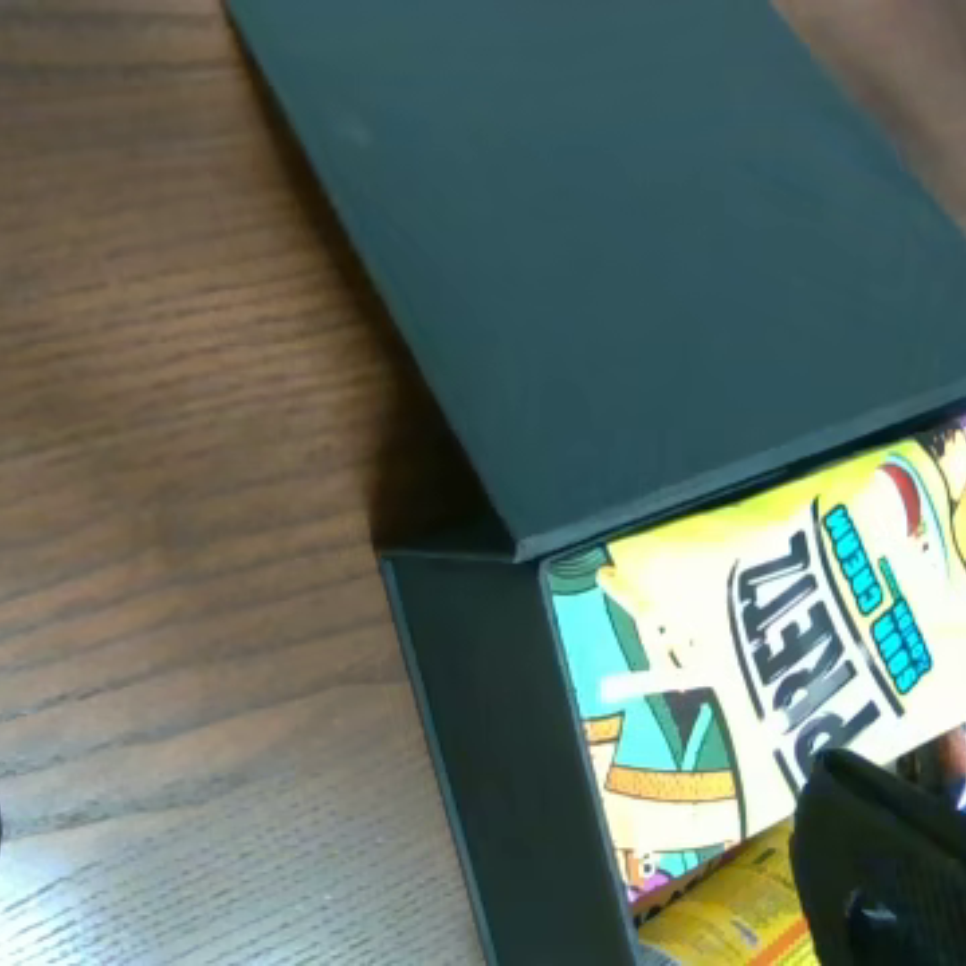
How much approach distance remains between the fingertips and the box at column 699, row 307? around 15.3 centimeters
Which way, and how far, should the hand shift sideways to be centered on the box? 8.1 centimeters right
